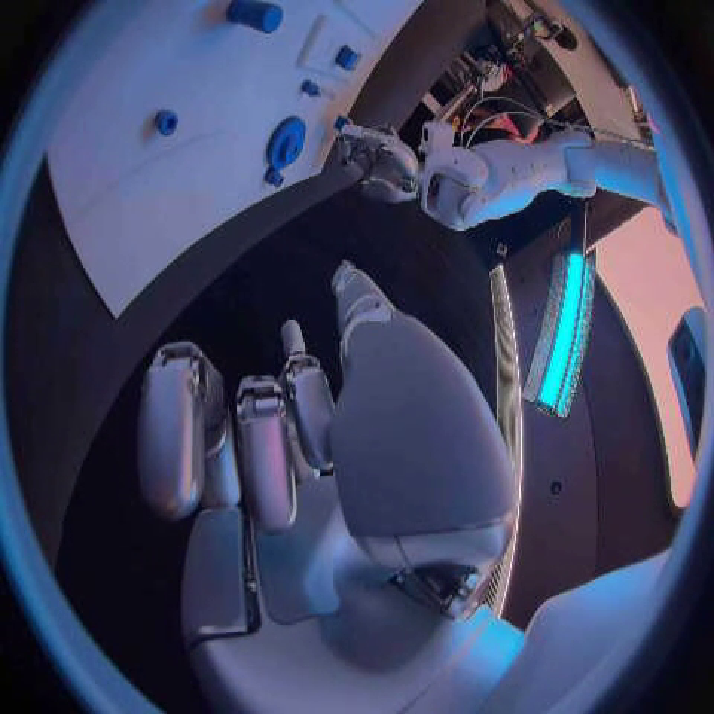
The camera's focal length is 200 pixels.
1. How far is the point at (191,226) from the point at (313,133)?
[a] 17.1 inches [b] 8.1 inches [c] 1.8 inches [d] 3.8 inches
b
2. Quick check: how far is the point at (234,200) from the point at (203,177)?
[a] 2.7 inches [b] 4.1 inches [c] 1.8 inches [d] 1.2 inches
a
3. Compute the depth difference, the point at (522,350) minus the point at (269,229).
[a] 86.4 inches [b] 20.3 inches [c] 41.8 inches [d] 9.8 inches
c
